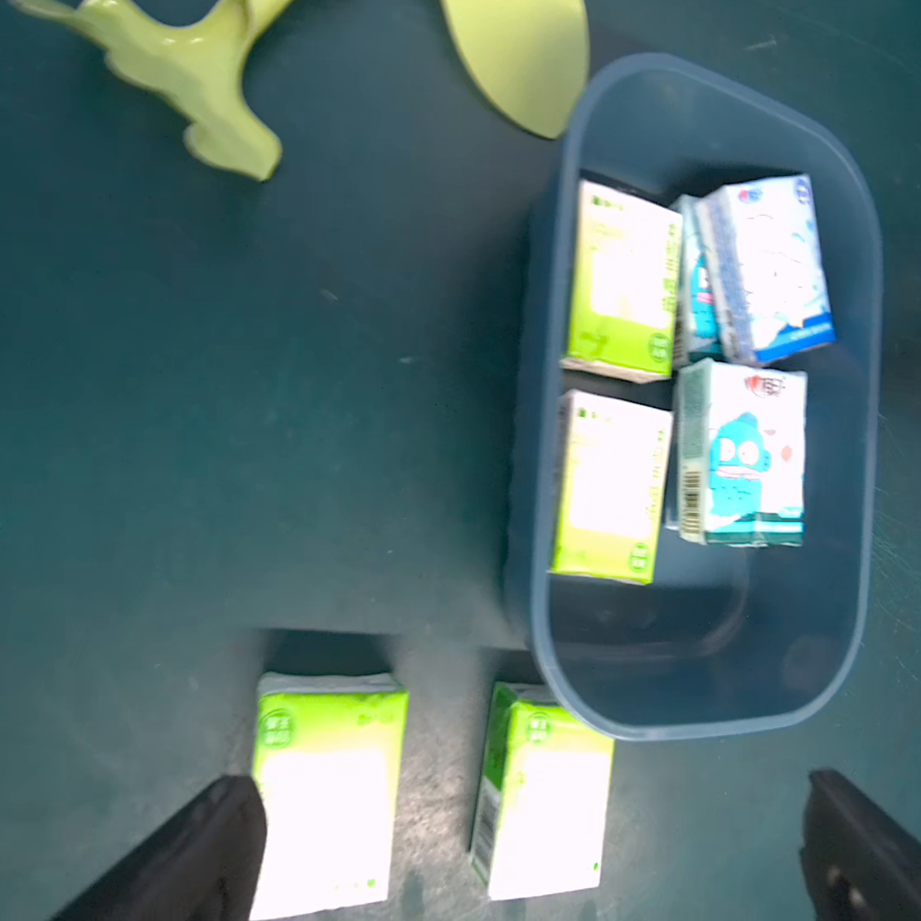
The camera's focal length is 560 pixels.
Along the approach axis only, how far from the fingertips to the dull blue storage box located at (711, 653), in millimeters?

141

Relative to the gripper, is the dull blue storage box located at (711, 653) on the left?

nope

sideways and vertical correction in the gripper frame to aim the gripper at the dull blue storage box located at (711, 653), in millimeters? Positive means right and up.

87, -118

